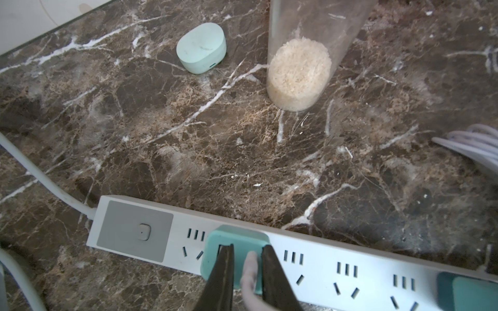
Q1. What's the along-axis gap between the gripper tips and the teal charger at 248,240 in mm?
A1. 8 millimeters

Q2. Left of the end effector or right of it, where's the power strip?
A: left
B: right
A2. B

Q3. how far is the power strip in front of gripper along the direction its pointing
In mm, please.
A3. 19 millimeters

